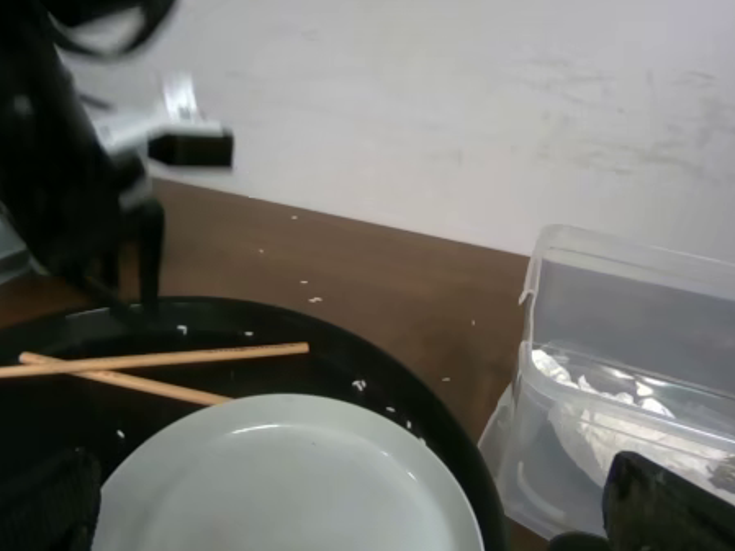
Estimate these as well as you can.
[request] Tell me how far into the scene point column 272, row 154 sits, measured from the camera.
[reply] 64.5 centimetres
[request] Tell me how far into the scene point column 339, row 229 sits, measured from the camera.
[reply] 62.1 centimetres
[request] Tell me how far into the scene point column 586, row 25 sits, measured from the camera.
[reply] 50.6 centimetres
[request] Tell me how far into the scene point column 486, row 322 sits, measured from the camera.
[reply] 47.9 centimetres
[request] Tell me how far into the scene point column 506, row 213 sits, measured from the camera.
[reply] 60.3 centimetres
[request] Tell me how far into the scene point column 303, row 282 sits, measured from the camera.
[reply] 50.2 centimetres
